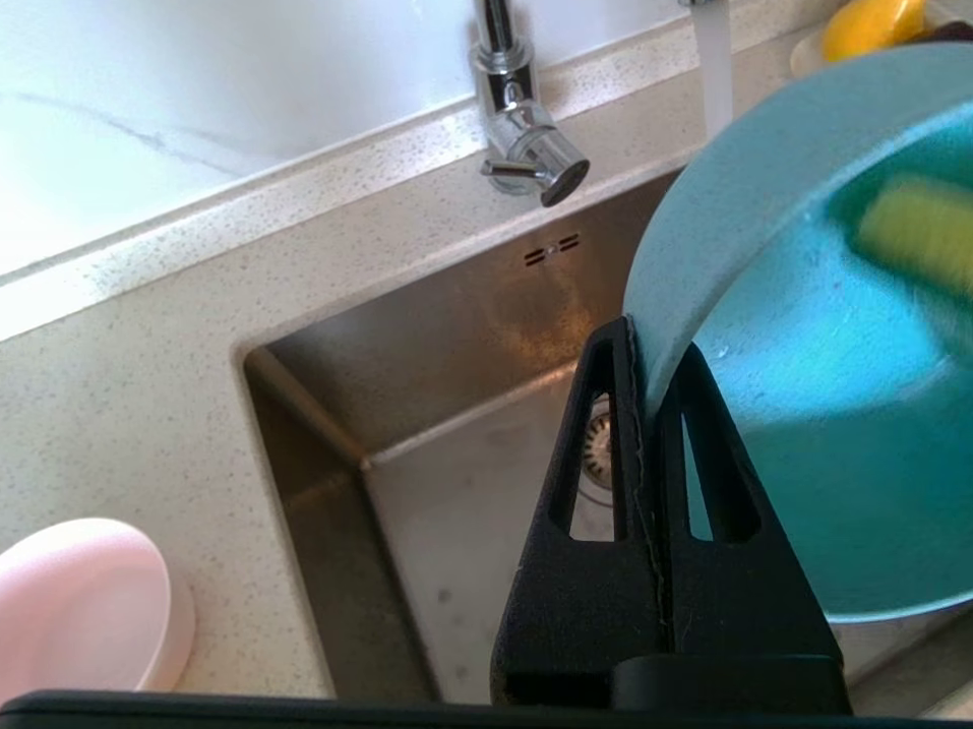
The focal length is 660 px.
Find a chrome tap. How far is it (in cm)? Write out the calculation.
Pixel: (534, 163)
Edges: (474, 47), (554, 204)
Apparent size = √((554 - 474)² + (204 - 47)²) = 176 px
Physical size ≈ 10.9 cm
Distance = focal length × physical size / apparent size = 660 × 10.9 / 176 = 40.9 cm
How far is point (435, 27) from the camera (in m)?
0.456
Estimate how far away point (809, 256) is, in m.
0.170
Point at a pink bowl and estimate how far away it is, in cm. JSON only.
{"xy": [68, 618], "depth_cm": 37.0}
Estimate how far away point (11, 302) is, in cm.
45.7
